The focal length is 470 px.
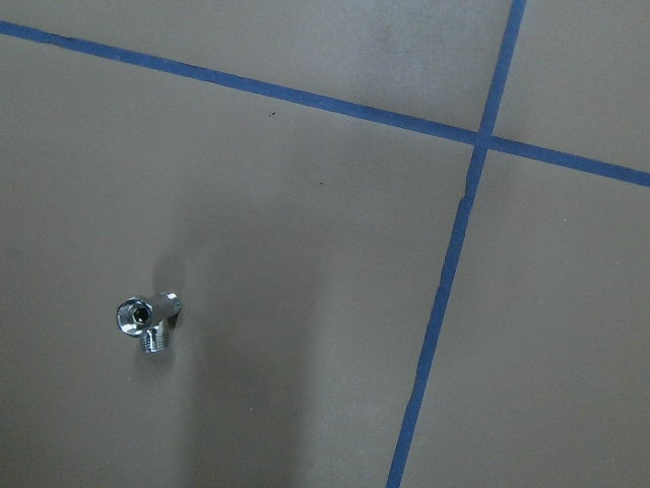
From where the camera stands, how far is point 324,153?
35.8 centimetres

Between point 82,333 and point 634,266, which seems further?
point 82,333

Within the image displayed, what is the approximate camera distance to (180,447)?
0.365 m

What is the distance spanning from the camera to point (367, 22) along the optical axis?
356 mm

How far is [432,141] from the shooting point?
0.353m

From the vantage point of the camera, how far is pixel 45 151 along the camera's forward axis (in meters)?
0.369

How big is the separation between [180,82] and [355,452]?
31.4cm

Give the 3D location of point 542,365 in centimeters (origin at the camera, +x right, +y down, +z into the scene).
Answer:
(16.1, 9.2, 35.0)

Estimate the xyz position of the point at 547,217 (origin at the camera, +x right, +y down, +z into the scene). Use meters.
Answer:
(0.165, -0.019, 0.349)

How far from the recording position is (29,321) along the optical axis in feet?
1.216

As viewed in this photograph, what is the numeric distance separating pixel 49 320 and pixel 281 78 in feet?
0.862

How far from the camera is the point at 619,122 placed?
13.63 inches

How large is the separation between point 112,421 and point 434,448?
250mm

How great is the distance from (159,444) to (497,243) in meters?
0.302

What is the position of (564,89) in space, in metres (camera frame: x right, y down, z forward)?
(0.177, -0.113, 0.348)

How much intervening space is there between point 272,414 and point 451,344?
146 mm

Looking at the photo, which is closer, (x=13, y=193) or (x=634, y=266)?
(x=634, y=266)

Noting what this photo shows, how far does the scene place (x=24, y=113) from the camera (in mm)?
370

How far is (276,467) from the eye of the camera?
14.19 inches

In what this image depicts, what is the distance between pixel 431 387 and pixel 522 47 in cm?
26.4
